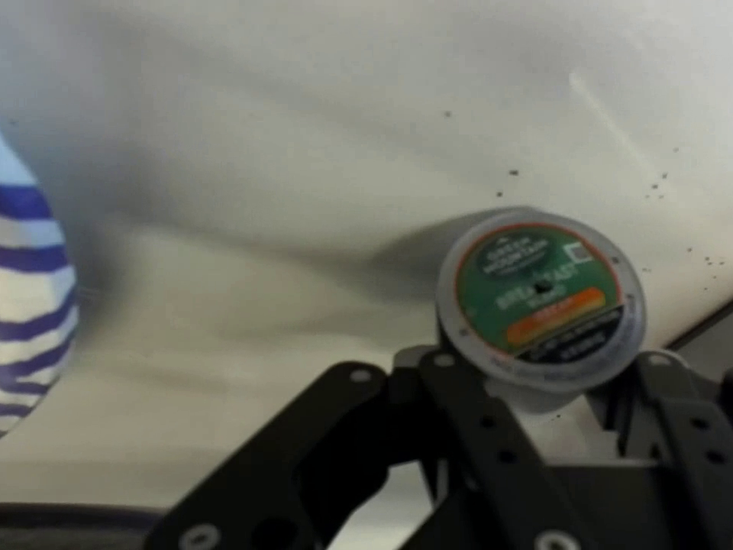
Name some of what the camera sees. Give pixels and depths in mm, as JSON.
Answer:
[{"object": "coffee pod", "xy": [544, 294], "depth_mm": 134}]

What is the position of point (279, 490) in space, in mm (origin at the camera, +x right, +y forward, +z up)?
(-13, 88, -33)

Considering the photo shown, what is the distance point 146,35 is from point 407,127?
5.4 cm

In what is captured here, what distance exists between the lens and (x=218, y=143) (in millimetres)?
123

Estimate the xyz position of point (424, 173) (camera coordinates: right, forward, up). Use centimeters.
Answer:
(1.4, 13.6, 2.5)

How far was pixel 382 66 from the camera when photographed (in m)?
0.12

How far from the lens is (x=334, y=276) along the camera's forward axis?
158 mm

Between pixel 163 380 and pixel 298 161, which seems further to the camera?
pixel 163 380

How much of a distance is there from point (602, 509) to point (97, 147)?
4.55 inches

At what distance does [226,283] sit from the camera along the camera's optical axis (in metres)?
0.15

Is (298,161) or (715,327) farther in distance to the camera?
(715,327)

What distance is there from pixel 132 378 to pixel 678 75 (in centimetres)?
17.2

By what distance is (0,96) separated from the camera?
0.11m

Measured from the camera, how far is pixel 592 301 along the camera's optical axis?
0.432ft

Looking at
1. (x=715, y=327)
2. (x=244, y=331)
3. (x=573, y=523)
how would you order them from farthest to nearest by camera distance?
(x=715, y=327)
(x=244, y=331)
(x=573, y=523)

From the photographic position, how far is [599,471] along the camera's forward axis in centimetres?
9.2

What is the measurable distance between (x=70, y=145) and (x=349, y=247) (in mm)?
66

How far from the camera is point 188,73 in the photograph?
0.11m
